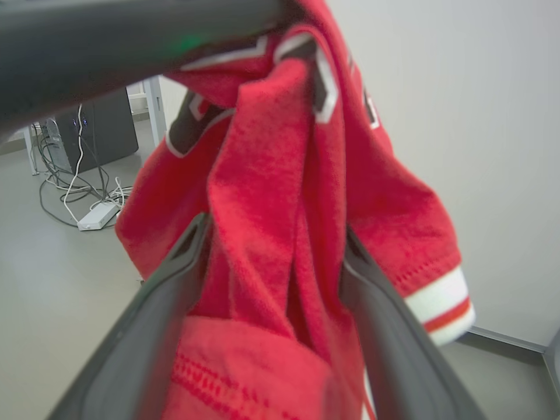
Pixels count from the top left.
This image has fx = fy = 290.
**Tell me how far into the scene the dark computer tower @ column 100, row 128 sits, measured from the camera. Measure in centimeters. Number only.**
172

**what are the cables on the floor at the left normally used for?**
carrying power or data to devices

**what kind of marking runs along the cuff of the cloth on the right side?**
stripes

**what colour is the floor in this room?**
the floor is grey.

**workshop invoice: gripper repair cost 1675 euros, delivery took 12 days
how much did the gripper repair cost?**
1675 euros

